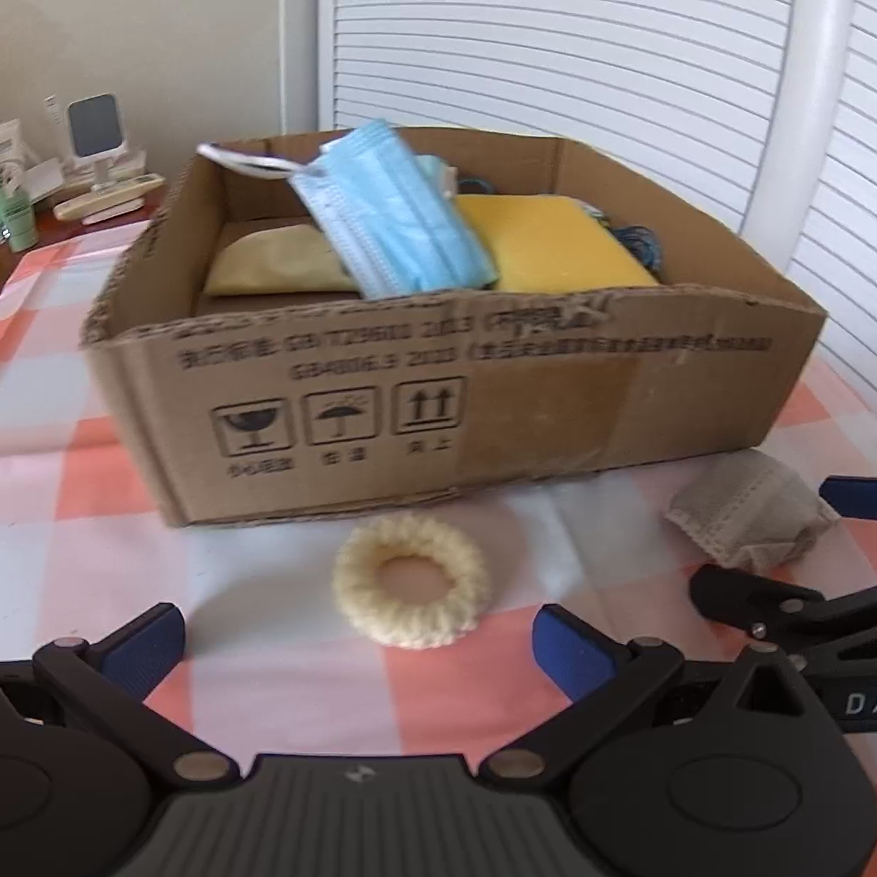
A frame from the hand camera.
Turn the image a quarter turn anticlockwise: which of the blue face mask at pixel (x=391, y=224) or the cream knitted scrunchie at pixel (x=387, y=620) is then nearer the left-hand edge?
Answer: The blue face mask.
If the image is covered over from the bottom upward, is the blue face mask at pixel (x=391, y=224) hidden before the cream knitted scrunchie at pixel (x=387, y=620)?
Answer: No.
